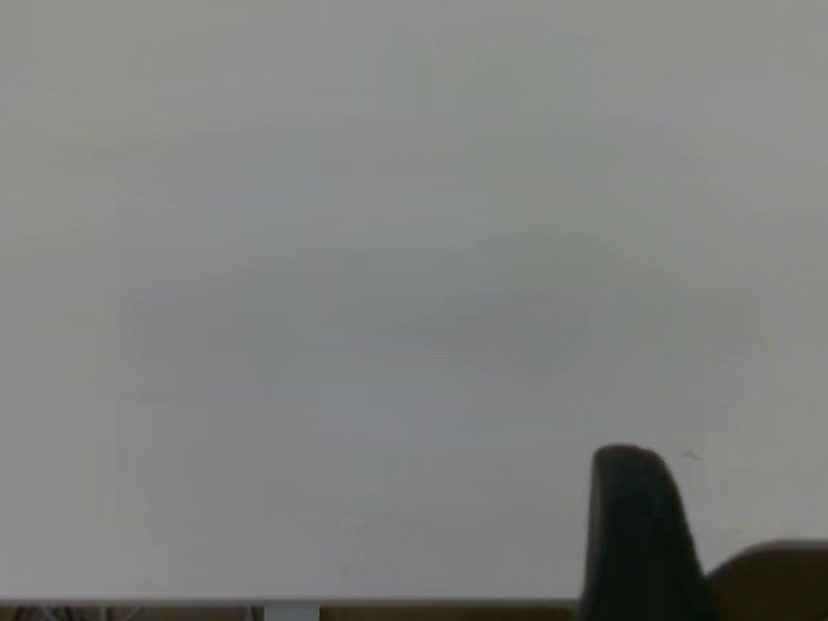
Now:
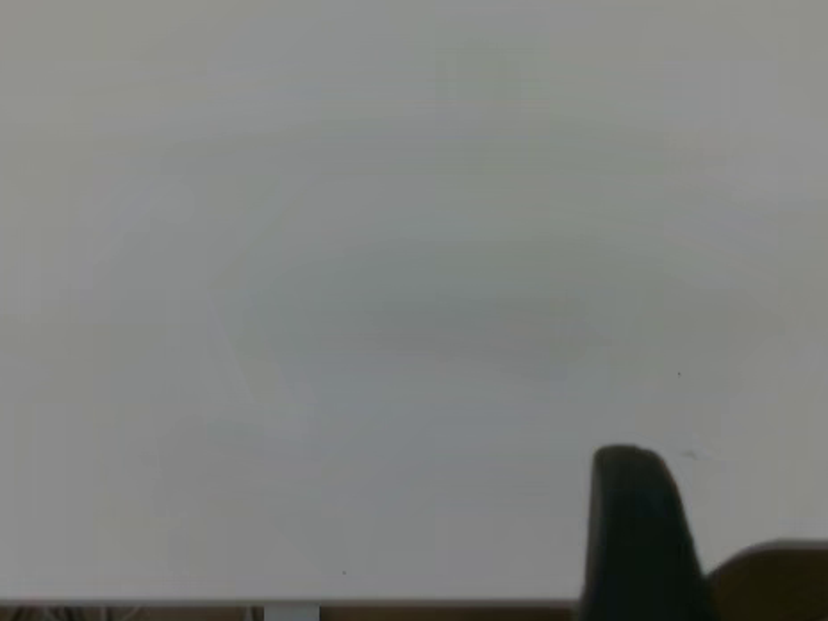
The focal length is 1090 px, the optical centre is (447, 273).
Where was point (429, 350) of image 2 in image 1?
[428, 350]
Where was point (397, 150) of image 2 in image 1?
[396, 150]
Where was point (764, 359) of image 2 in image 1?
[764, 359]
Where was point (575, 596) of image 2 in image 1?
on the gripper
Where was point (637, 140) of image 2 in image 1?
[637, 139]
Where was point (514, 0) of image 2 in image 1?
[514, 0]
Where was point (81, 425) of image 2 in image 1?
[80, 424]
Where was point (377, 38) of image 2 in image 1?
[377, 38]
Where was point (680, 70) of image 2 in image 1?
[680, 70]
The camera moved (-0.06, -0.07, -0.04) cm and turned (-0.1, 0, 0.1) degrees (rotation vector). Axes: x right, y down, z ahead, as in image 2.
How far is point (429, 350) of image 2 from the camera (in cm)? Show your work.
In image 1: (428, 350)
Lens distortion: small
Without the rotation = (428, 350) rotated by (0.1, 0, -0.1) degrees = (428, 348)
Shift in y = 348 − 350 = -2 px, too small to triangulate
Depth by eye ≈ 51.0 cm
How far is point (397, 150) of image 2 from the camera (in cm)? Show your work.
In image 1: (396, 150)
Lens distortion: small
Without the rotation = (396, 150) rotated by (0.1, 0, -0.1) degrees = (396, 148)
Shift in y = 148 − 150 = -2 px, too small to triangulate
Depth by eye ≈ 55.5 cm
